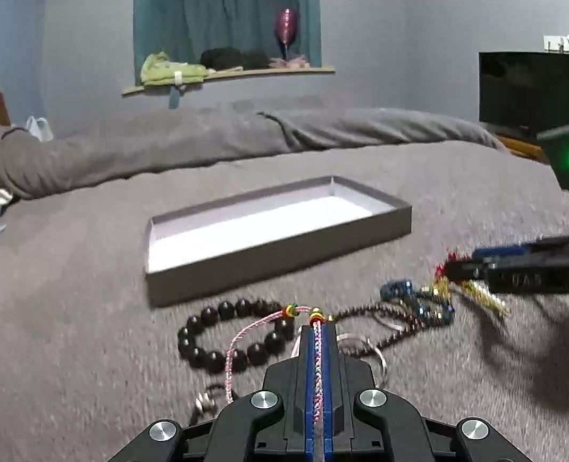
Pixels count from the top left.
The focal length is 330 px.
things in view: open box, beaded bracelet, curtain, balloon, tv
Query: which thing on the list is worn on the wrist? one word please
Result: bracelet
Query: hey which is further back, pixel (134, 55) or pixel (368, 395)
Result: pixel (134, 55)
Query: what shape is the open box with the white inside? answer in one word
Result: rectangular
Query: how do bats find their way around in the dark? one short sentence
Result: many bats make high-pitched sounds and listen for the echoes.
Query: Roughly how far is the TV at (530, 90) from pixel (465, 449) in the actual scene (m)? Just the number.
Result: 1.828
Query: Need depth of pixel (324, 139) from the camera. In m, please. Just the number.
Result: 0.916
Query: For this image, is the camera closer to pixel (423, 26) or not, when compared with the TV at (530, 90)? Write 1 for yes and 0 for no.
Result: 0
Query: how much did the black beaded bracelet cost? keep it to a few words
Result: can't tell from a photo
